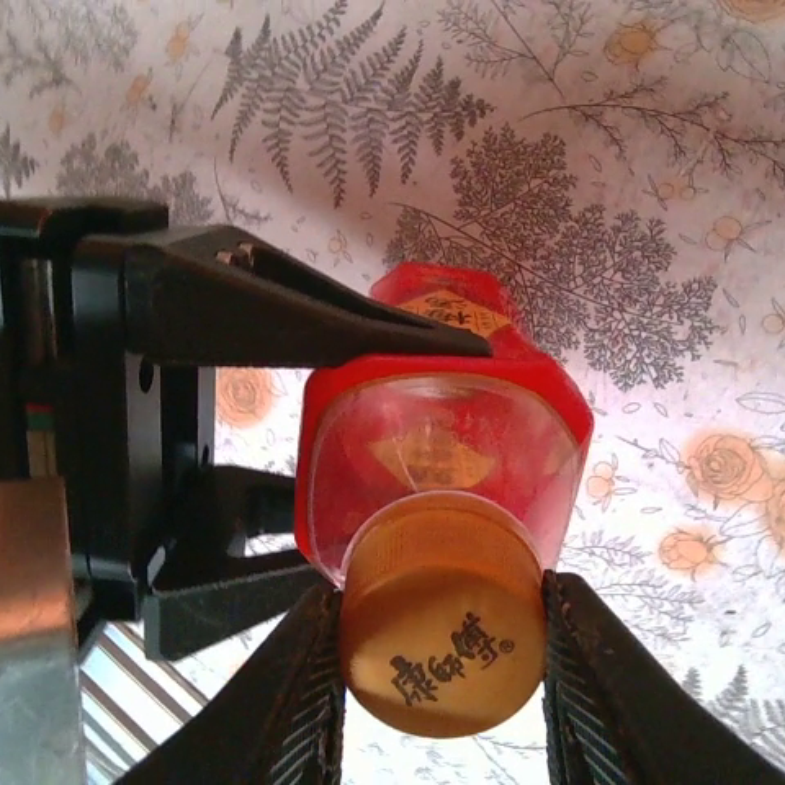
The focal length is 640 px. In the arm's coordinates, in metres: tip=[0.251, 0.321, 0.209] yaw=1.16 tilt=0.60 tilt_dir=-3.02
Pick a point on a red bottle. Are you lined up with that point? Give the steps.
Red bottle: at (448, 434)
Where the gripper would land if it went straight down: (441, 611)
Offset right in the picture ≈ -0.010 m
Offset up in the picture ≈ 0.025 m
Picture right, in the arm's axes = (cos(yaw), sin(yaw)) = (cos(1.16), sin(1.16)) = (0.399, 0.917)
Picture up, in the arm's axes = (-sin(yaw), cos(yaw)) = (-0.917, 0.399)
Move = offset right * picture right + offset up * picture up = -0.010 * (0.399, 0.917) + 0.025 * (-0.917, 0.399) = (-0.027, 0.001) m
Target = tip + move = (0.251, 0.321) + (-0.027, 0.001) = (0.224, 0.322) m
Distance to move = sqrt((-0.027)^2 + 0.001^2) = 0.027 m
Lined up (within 0.02 m)? 0.027 >= 0.02, so no
